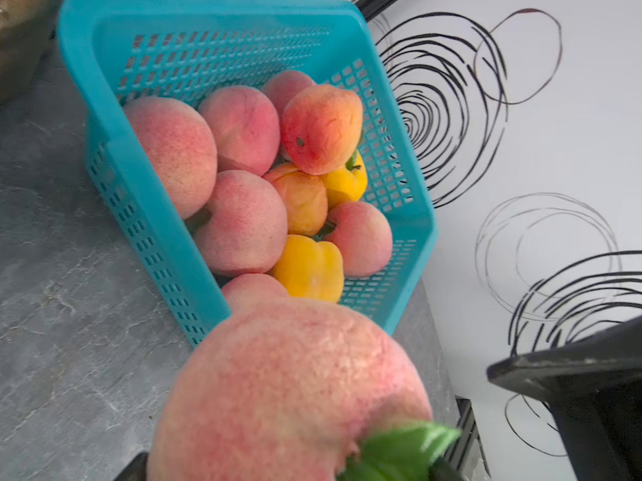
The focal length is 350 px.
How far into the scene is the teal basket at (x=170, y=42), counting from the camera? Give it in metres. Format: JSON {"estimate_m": 0.209}
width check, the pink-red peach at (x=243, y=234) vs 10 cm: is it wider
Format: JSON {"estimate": false}
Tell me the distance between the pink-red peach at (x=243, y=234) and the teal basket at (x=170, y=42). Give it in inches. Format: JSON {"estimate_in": 4.6}
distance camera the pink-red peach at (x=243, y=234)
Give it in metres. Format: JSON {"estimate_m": 0.249}
